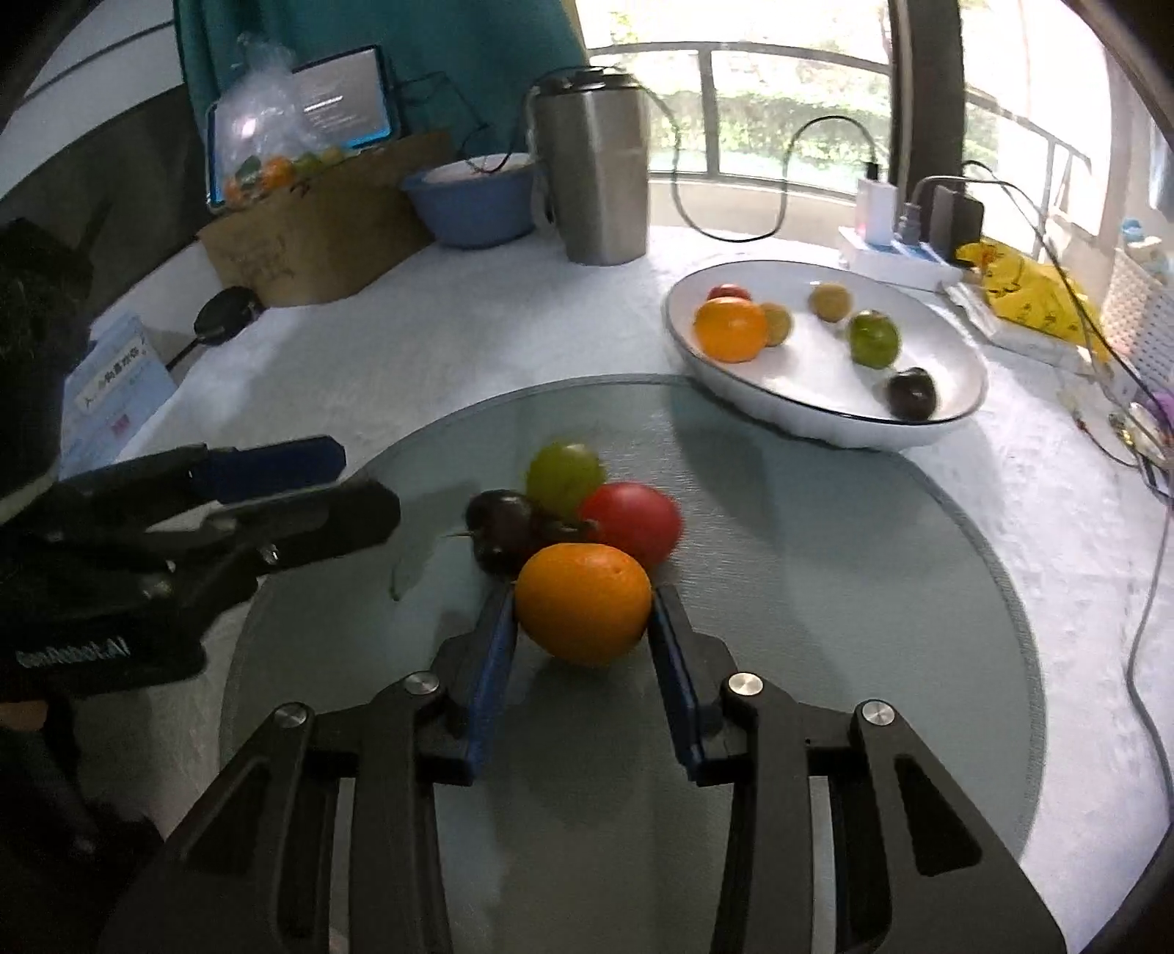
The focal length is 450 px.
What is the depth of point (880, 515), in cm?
14.8
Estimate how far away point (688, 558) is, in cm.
15.0
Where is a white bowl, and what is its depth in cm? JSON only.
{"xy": [805, 385], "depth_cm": 19.7}
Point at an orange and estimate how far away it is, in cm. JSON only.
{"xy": [580, 597], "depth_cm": 10.4}
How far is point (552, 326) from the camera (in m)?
0.274
